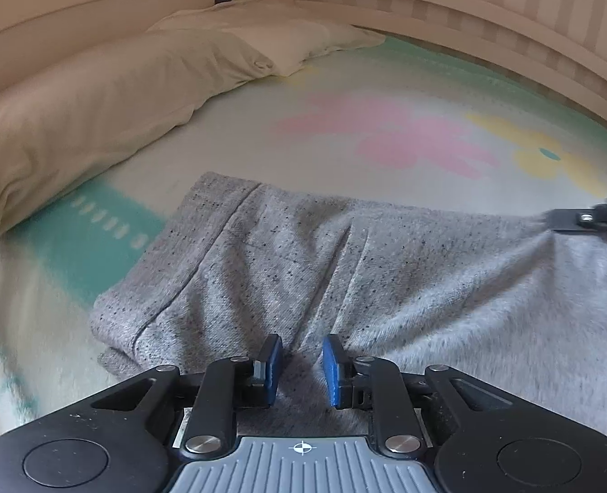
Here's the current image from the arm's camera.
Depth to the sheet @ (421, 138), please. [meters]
0.434

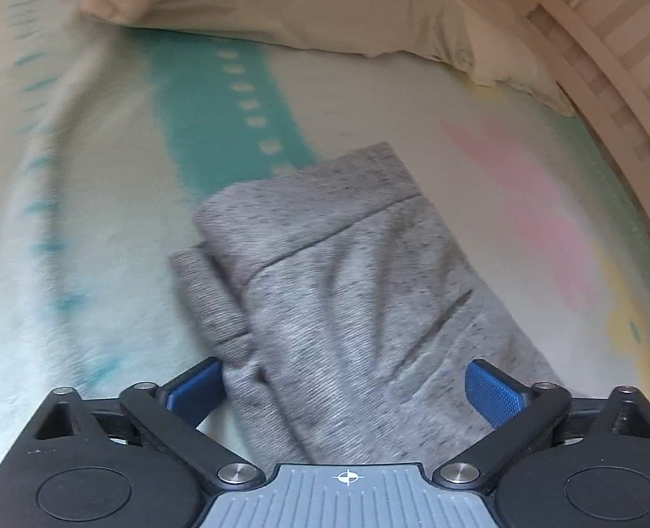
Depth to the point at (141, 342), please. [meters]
0.139

